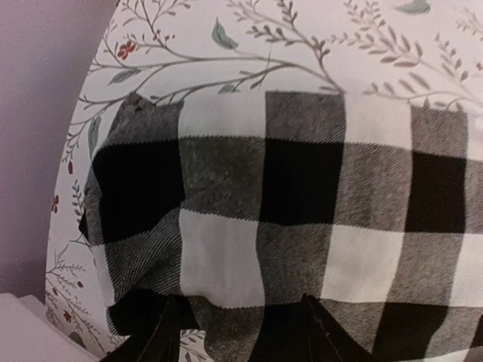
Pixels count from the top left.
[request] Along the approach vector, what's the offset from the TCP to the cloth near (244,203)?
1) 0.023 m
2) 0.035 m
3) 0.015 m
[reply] 2) 0.035 m
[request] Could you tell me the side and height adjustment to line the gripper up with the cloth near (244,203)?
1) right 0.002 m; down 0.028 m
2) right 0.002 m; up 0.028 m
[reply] 2) right 0.002 m; up 0.028 m
